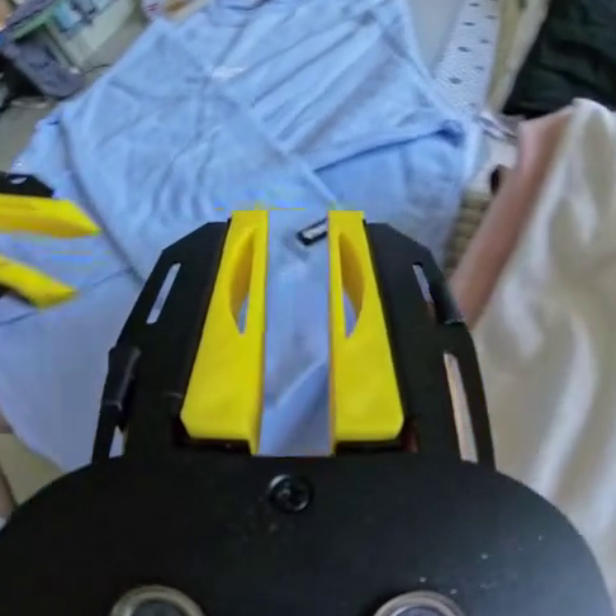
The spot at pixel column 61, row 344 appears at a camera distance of 13.3 inches.
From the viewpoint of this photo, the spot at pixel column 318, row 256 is 12.2 inches away.
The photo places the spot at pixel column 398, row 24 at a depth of 15.0 inches.
